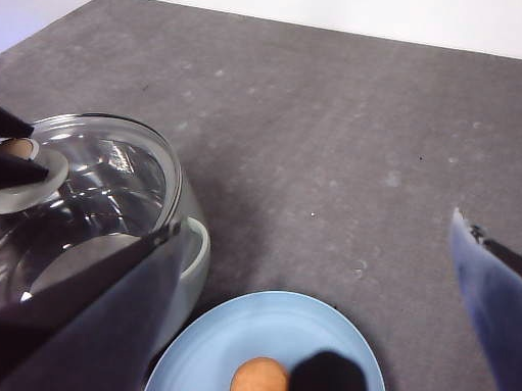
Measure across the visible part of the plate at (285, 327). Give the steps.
True size ≈ 16.8 cm
Opposite edges: (175, 340), (365, 340)
Apparent size = 365 - 175 = 190 px
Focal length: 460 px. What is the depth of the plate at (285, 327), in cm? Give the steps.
Depth = focal length × true size / apparent size = 460 × 16.8 / 190 = 40.7 cm
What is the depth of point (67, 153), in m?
0.464
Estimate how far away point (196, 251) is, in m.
0.387
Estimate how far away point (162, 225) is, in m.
0.361
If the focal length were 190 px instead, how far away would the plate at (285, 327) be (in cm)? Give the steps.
Depth = focal length × true size / apparent size = 190 × 16.8 / 190 = 16.8 cm
